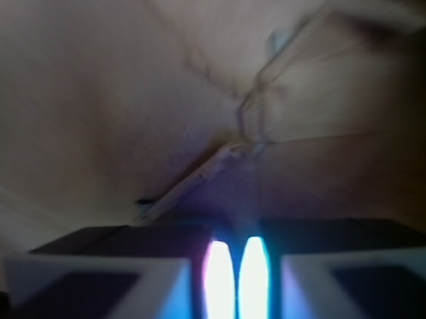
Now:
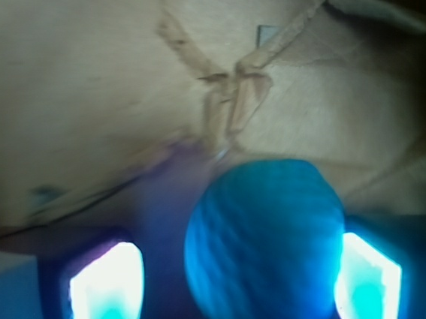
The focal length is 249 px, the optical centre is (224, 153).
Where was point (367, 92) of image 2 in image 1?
[372, 75]
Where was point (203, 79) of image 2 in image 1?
[232, 95]
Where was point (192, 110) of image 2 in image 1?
[230, 122]
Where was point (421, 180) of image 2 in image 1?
[422, 138]
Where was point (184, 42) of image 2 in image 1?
[211, 68]
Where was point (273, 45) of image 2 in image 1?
[286, 53]
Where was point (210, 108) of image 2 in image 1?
[244, 118]
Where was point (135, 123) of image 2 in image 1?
[189, 142]
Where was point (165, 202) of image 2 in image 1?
[224, 193]
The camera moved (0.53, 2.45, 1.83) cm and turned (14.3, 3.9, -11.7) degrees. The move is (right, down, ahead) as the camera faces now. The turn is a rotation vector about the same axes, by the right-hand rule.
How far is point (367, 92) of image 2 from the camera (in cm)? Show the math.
In image 1: (372, 75)
Lens distortion: too large to triangulate
Depth ≈ 7.6 cm
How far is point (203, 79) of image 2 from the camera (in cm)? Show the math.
In image 1: (232, 95)
Lens distortion: small
Without the rotation = (232, 95) rotated by (-14.3, -3.9, 11.7) degrees = (220, 159)
Shift in y = 159 - 79 = 80 px
Pixels from centre = 159 - 153 = 6 px
Depth = (focal length · move down - pixels from centre · move ahead) / shift = (249 · 2.45 - 6 · 1.83) / 80 = (610.05 - 10.98) / 80 = 599.07 / 80 = 7.5 cm
